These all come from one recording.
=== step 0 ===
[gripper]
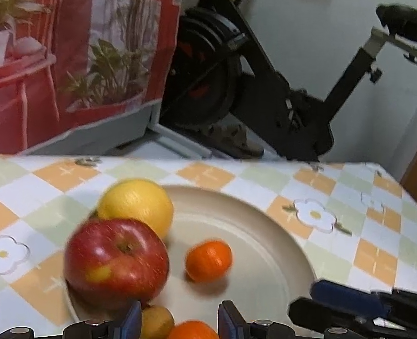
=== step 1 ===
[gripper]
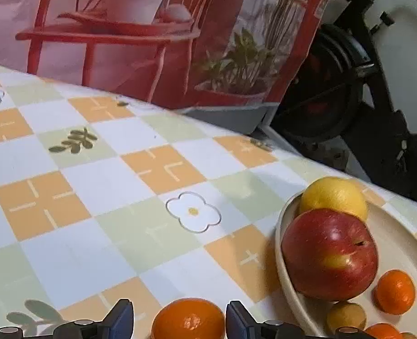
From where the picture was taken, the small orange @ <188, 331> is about 14.6 cm away.
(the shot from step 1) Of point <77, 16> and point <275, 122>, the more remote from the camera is point <275, 122>.
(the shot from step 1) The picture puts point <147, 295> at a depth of 18.7 cm.
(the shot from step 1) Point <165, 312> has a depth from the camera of 15.3 cm.
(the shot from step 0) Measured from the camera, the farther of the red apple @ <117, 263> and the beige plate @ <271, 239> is the beige plate.
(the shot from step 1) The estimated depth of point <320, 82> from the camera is 122.2 cm.
